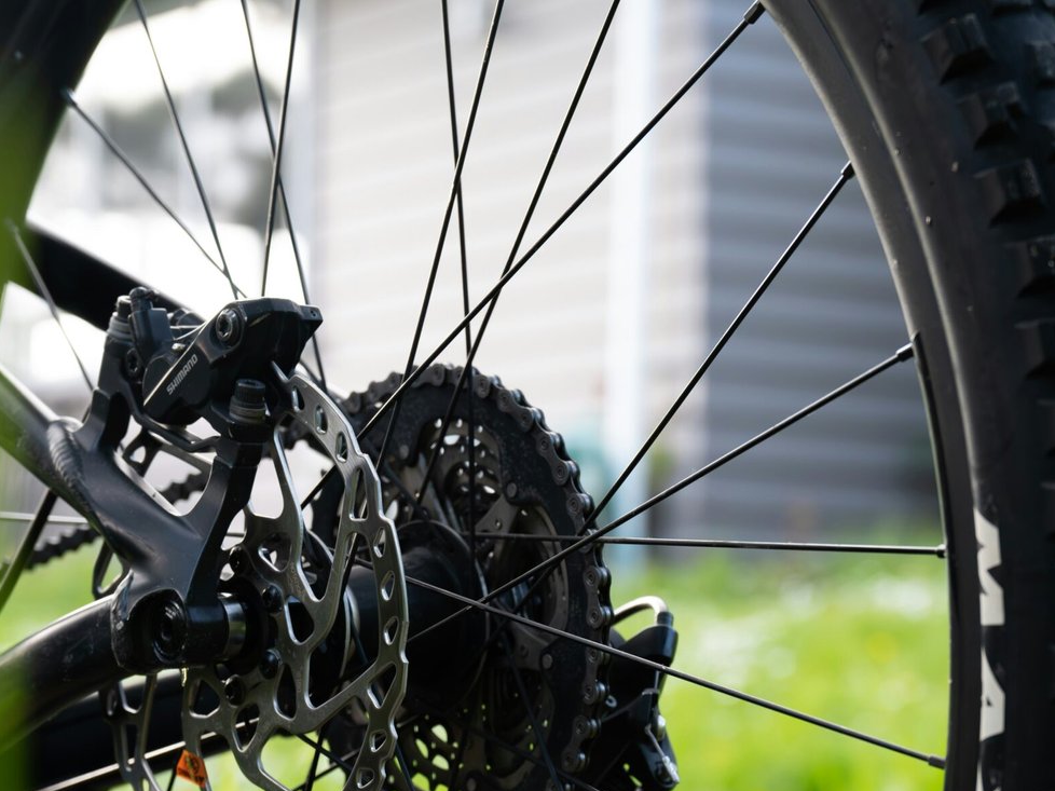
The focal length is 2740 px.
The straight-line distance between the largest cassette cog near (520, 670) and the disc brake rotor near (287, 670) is 100 mm.
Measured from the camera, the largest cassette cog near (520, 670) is 1125 mm away.
